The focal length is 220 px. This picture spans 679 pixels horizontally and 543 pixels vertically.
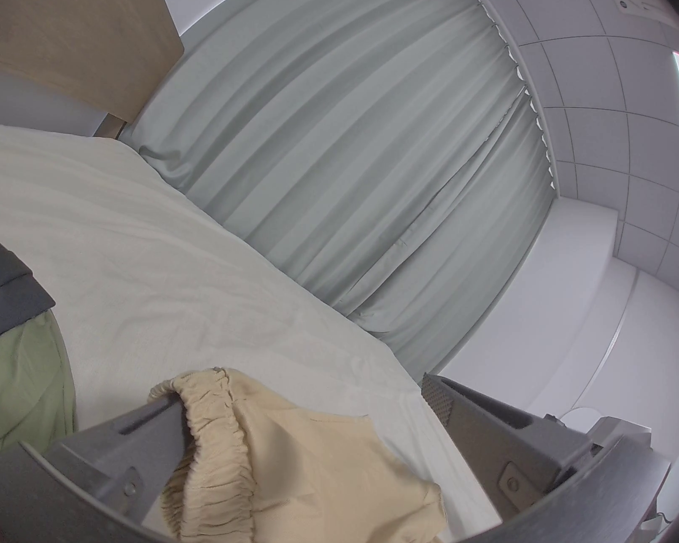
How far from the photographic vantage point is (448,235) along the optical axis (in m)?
1.37

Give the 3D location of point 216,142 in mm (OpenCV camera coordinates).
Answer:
(-507, -548, 747)

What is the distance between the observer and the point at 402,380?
3.273 ft

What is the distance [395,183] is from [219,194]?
0.89 m

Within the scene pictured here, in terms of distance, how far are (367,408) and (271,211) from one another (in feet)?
2.88

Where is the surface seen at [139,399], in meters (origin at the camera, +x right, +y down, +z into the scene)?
(-0.174, 0.115, 0.128)

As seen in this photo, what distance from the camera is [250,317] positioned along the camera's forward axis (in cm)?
43.3

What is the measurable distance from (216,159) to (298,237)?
517 mm

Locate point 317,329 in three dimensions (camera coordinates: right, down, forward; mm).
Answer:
(-72, 197, 719)

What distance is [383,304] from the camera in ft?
4.60

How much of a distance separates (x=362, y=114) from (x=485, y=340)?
208.5 cm

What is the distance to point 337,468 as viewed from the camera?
0.23 m

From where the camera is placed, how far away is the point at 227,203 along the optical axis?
0.86 meters

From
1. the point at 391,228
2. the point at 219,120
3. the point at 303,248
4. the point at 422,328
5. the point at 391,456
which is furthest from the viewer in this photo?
the point at 422,328

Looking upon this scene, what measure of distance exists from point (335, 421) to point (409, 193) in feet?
3.79

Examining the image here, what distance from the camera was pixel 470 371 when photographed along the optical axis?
1.78 m

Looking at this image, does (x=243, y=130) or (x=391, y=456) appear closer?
(x=391, y=456)

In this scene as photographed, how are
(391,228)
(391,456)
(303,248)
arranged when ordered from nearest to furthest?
1. (391,456)
2. (303,248)
3. (391,228)

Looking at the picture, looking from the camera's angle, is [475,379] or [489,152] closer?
[489,152]

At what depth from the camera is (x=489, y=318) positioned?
187.5 cm

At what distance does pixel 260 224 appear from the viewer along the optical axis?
3.191 ft

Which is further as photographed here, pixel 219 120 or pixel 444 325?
pixel 444 325

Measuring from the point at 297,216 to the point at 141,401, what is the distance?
952 millimetres
